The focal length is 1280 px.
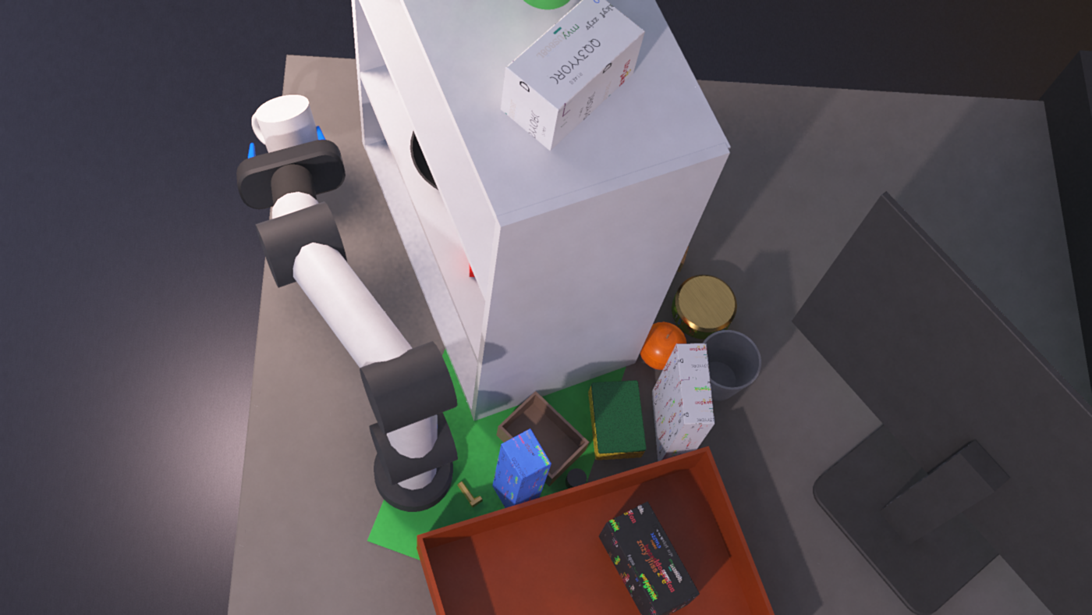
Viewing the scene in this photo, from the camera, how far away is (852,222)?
72.59 inches

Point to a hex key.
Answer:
(469,495)

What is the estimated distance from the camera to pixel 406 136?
5.263ft

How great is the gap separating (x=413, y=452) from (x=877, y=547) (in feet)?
2.048

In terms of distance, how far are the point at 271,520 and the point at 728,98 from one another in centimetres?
89.5

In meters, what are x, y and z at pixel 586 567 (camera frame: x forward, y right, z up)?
(1.610, 0.050, -0.325)

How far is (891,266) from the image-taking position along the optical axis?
137.0cm

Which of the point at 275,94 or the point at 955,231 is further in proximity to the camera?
the point at 275,94

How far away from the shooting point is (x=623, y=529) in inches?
61.20

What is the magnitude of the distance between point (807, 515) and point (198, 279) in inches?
49.27

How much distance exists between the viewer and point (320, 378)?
1678mm

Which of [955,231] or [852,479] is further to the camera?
[955,231]

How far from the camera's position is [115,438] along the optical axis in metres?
2.242

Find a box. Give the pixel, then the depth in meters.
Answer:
(647, 562), 1.542 meters

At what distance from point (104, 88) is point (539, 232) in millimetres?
1605

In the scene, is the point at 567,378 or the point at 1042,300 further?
the point at 1042,300

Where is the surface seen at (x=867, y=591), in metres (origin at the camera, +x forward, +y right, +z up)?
(1.636, 0.410, -0.362)

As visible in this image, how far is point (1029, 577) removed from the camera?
4.940ft

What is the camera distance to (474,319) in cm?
151.7
